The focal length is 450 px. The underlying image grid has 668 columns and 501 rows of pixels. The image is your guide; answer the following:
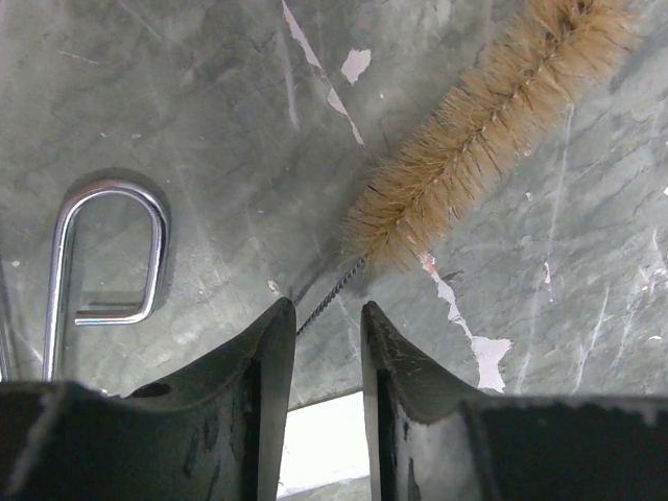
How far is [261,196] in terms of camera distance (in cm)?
13.4

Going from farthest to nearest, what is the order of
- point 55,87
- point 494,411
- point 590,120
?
point 590,120
point 55,87
point 494,411

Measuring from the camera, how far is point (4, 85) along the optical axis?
0.361 ft

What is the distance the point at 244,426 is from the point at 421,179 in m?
0.090

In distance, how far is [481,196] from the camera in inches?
5.63

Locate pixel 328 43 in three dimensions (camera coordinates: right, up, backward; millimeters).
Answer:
(-1, 53, -114)

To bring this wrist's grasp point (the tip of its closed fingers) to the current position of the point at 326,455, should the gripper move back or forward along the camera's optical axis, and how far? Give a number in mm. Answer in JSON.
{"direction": "forward", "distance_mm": 51}

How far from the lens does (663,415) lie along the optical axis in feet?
0.105

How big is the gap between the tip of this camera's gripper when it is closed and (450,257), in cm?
4.5

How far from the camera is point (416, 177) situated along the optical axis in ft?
0.449

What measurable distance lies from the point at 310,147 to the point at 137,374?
10.4cm

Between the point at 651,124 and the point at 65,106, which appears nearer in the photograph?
the point at 65,106

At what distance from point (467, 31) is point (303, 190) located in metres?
0.062

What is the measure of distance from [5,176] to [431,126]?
4.60 inches

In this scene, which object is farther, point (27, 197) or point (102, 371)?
point (102, 371)

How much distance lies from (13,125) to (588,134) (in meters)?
0.161

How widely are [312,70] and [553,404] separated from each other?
0.105 metres

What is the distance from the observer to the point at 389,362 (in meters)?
0.089

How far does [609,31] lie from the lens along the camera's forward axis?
12.1 cm

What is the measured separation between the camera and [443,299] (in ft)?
0.536

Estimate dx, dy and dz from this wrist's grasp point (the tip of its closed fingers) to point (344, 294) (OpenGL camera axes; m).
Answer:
(0.006, 0.003, -0.007)

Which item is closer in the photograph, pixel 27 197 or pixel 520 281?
pixel 27 197

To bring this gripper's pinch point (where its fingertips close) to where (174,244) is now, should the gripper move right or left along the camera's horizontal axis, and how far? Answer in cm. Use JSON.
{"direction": "left", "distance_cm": 4.6}

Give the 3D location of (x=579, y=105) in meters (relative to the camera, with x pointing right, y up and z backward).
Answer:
(0.073, 0.043, -0.131)

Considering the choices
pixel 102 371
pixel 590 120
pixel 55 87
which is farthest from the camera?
pixel 102 371

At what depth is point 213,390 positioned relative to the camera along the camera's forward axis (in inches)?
2.90

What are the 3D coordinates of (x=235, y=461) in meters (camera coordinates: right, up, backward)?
(-0.015, -0.033, -0.070)
